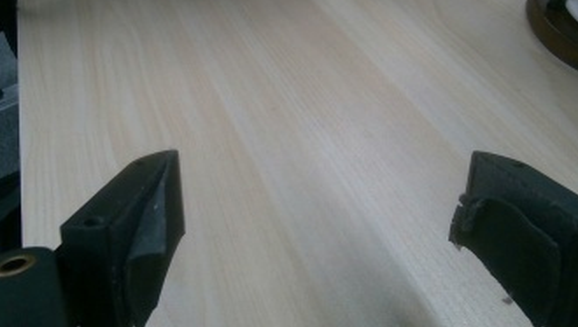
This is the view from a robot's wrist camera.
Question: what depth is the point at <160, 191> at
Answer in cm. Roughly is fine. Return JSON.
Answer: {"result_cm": 8}

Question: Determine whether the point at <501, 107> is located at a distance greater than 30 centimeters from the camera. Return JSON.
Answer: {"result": false}

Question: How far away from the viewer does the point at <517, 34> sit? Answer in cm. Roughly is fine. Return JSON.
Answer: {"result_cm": 20}

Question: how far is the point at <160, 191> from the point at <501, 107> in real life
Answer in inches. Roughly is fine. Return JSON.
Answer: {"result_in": 6}

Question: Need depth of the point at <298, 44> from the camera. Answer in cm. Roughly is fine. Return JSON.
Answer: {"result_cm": 22}

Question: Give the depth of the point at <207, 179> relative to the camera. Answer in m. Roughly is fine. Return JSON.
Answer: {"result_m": 0.18}

